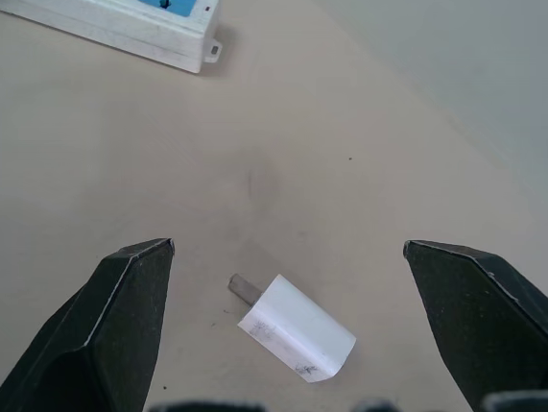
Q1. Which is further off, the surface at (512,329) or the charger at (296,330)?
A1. The charger at (296,330)

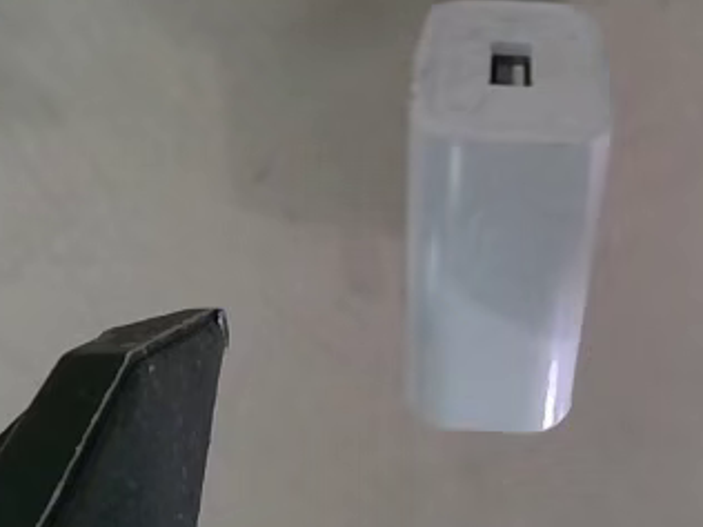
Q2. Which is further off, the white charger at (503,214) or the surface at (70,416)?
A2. The white charger at (503,214)

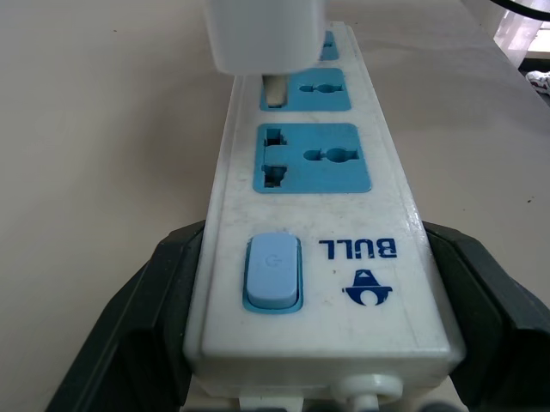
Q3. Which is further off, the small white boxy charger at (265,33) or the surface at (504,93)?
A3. The surface at (504,93)

